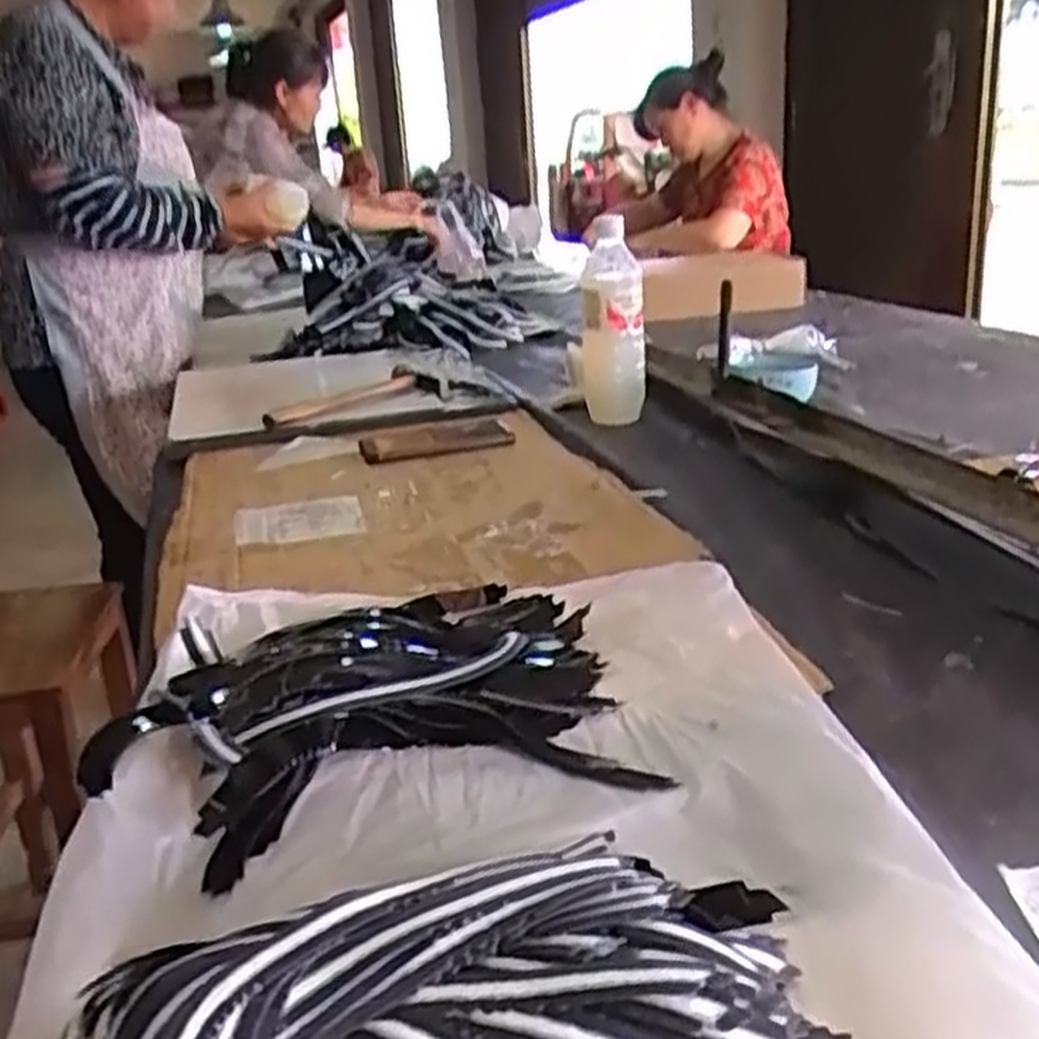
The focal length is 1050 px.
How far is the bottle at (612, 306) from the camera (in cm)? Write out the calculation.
Edges: (613, 215), (612, 426)
Actual size ≈ 23.3 cm
Size in the image = √((613 - 612)² + (426 - 215)²) = 211 px
Distance from the camera = focal length · actual size / size in the image = 1050 · 23.3 / 211 = 115.9 cm
